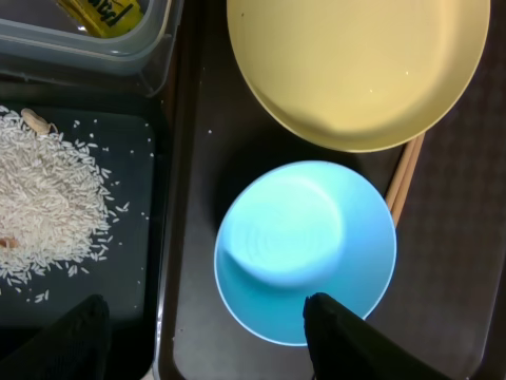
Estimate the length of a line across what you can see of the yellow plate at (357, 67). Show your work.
Physical span ~ 16.2 cm
Edge pixels: (244, 76), (471, 76)
Span in the image = 471 - 244 = 227 px
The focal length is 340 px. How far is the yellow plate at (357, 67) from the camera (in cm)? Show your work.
Depth = focal length * physical span / span in the image = 340 * 16.2 / 227 = 24.3 cm
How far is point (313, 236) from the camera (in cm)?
26.1
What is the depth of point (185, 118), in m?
0.239
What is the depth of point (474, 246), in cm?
28.0
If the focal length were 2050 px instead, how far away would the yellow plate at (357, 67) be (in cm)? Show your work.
Depth = focal length * physical span / span in the image = 2050 * 16.2 / 227 = 146.3 cm
